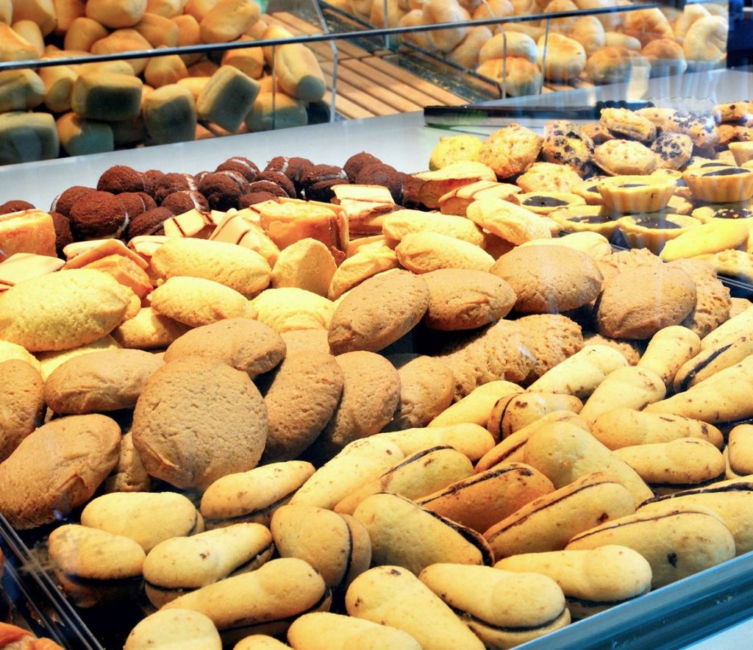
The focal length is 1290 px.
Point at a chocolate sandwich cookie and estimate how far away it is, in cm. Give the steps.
Location: (192, 562)
Edge pixels: (145, 581), (270, 535)
Apparent span = √((270 - 145)² + (581 - 535)²) = 133 px
Physical span ≈ 5.0 cm
Distance = focal length · physical span / apparent span = 1290 · 5.0 / 133 = 48.5 cm
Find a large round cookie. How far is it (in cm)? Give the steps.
Location: (198, 422)
Edge pixels: (133, 440), (264, 406)
Apparent span = √((264 - 133)² + (440 - 406)²) = 135 px
Physical span ≈ 5.8 cm
Distance = focal length · physical span / apparent span = 1290 · 5.8 / 135 = 55.4 cm
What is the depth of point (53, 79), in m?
0.586
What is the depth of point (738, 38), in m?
0.997
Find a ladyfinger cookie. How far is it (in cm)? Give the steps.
Location: (666, 540)
Edge pixels: (574, 536), (734, 544)
Apparent span = √((734 - 574)² + (544 - 536)²) = 160 px
Physical span ≈ 6.1 cm
Distance = focal length · physical span / apparent span = 1290 · 6.1 / 160 = 49.2 cm
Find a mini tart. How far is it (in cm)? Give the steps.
Location: (654, 229)
Edge pixels: (620, 231), (700, 223)
Apparent span = √((700 - 620)² + (231 - 223)²) = 80 px
Physical span ≈ 5.4 cm
Distance = focal length · physical span / apparent span = 1290 · 5.4 / 80 = 87.1 cm
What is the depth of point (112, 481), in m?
0.550
